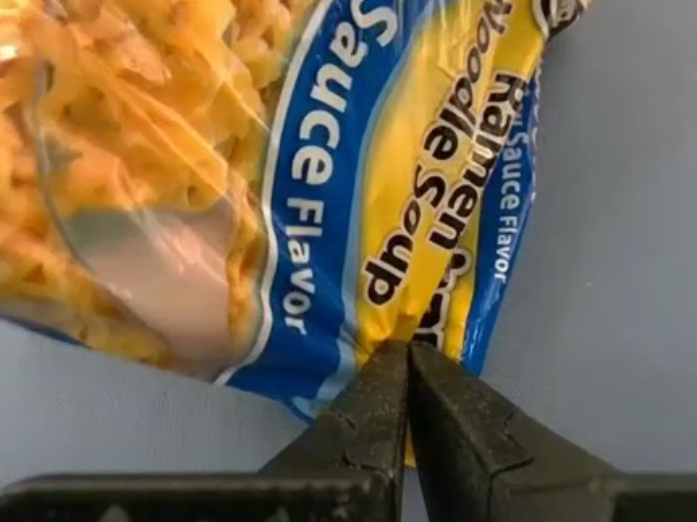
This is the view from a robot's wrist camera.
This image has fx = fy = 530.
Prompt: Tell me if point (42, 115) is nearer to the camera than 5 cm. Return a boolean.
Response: False

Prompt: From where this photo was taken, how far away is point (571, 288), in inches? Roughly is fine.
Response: Maybe 4 in.

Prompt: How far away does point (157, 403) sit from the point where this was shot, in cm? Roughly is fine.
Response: Its depth is about 11 cm.

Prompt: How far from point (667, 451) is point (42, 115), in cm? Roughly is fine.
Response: They're about 12 cm apart.

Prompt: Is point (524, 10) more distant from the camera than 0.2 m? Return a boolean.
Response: False

